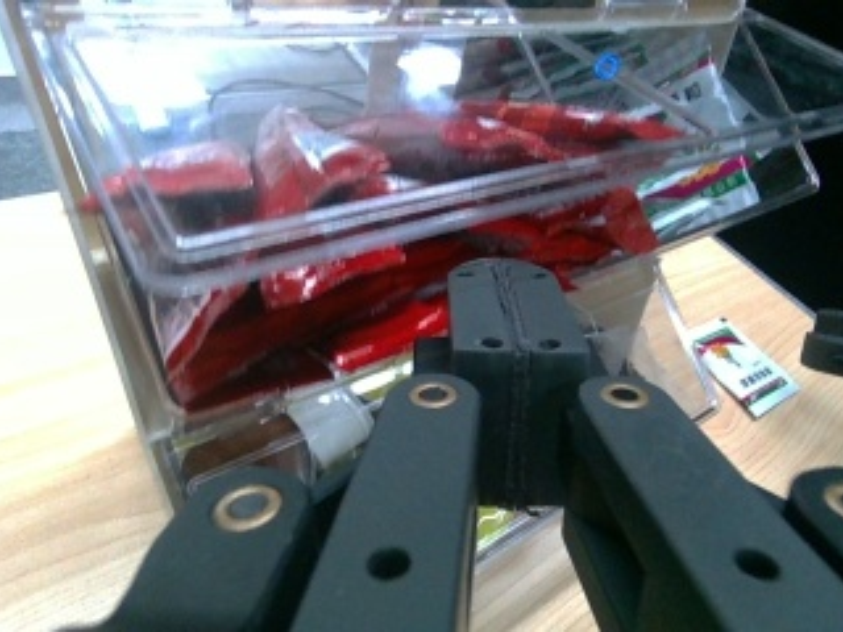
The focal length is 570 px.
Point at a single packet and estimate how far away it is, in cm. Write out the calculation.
Position in the image: (741, 369)
Edge pixels: (701, 327), (778, 403)
Apparent size = sqrt((778 - 701)**2 + (403 - 327)**2) = 108 px
Physical size ~ 8.3 cm
Distance from the camera = focal length * physical size / apparent size = 570 * 8.3 / 108 = 43.8 cm
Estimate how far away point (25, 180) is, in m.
1.265
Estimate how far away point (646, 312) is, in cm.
32.7
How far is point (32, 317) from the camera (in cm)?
34.4
